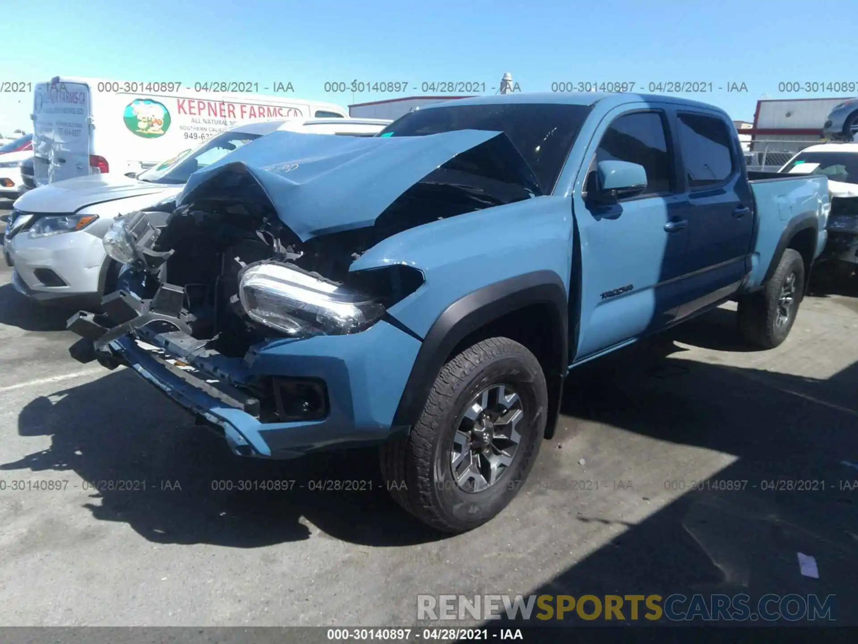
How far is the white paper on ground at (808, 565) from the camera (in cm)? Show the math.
Edge pixels: (797, 552), (819, 577)
Real size ≈ 14.0 cm
Size in the image = √((819 - 797)² + (577 - 552)²) = 33 px
Focal length ≈ 680 px
Distance from the camera = focal length · real size / size in the image = 680 · 14.0 / 33 = 288.5 cm
